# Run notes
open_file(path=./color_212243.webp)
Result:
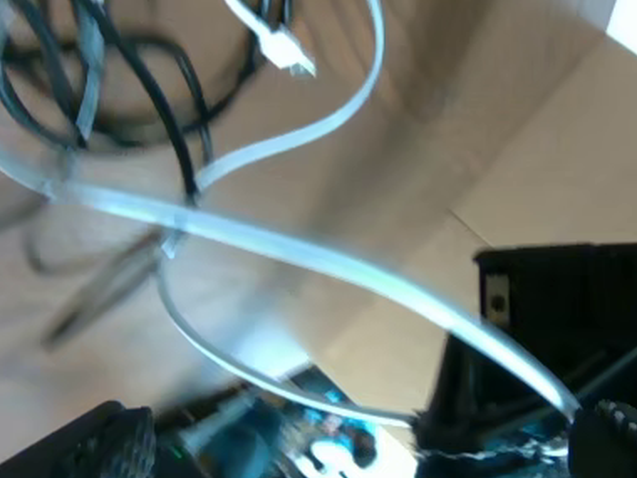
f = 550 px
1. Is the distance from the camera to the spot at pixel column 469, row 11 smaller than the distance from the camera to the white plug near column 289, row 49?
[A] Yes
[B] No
B
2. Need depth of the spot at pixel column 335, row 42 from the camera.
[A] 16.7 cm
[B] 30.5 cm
B
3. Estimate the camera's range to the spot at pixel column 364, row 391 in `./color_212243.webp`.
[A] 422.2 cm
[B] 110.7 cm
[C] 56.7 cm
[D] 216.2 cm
B
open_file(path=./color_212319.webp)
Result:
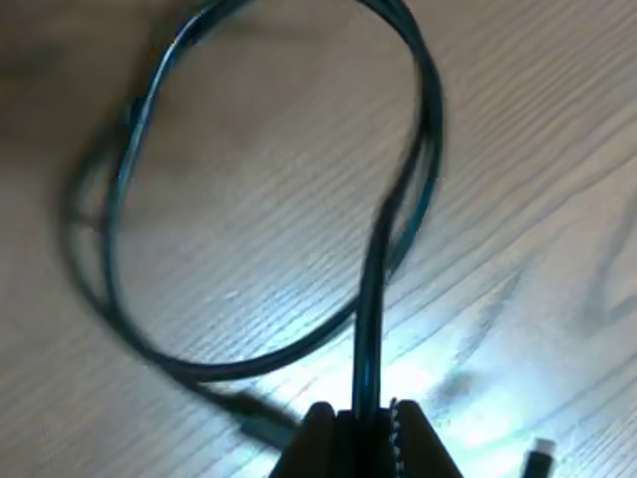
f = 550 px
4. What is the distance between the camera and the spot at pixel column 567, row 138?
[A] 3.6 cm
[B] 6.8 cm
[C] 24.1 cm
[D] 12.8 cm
C
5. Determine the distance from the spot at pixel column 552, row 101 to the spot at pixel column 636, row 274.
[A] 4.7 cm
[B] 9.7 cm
B
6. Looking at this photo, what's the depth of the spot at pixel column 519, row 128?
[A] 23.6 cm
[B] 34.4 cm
A
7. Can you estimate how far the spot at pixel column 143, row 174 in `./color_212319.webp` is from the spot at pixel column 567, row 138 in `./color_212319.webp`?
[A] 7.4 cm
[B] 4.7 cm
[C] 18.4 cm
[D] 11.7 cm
C
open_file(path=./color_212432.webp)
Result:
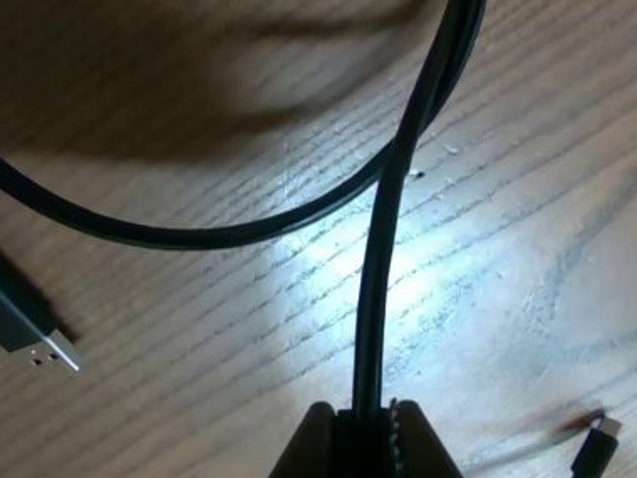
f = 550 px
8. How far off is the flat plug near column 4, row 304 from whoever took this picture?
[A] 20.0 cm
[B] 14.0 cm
B
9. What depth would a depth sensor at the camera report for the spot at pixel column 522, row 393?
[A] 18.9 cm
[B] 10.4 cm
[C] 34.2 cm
A
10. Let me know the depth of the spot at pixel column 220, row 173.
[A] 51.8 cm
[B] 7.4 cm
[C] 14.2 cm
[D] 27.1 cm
C
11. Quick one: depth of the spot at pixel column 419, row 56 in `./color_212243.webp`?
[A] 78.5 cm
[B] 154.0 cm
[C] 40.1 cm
C
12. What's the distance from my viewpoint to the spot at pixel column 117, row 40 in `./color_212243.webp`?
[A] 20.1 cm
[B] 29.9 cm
A
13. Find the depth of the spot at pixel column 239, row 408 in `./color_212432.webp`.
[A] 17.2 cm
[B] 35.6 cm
A
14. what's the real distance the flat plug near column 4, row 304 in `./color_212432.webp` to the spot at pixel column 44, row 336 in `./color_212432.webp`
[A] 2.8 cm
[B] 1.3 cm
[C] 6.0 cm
B
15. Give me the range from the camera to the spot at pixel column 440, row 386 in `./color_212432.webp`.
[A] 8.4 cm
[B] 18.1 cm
B
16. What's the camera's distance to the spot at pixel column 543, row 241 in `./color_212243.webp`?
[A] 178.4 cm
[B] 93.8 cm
B
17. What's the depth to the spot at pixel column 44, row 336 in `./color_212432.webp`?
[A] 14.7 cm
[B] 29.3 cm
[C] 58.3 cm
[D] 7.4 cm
A
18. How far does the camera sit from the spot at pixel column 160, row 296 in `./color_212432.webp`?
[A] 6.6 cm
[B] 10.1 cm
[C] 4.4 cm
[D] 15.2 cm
D
